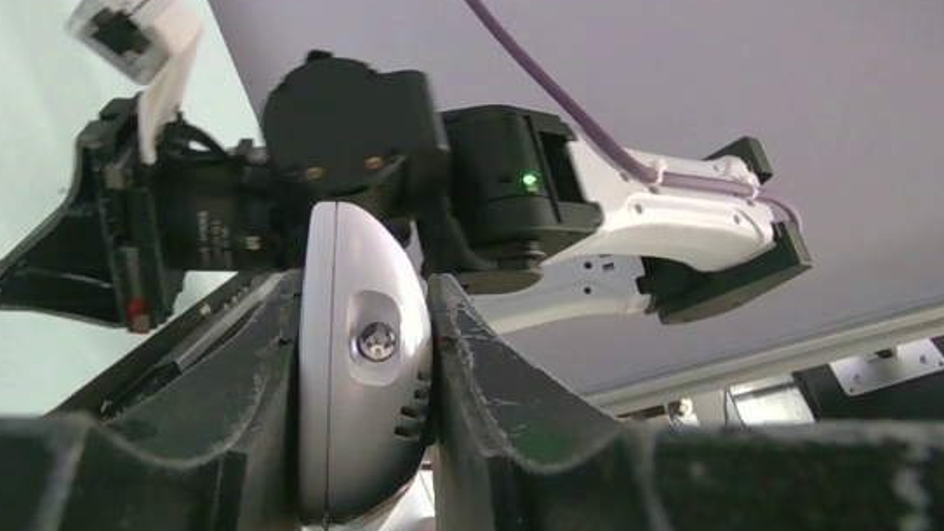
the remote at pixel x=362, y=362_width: 1.8cm
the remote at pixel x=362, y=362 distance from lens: 10.0cm
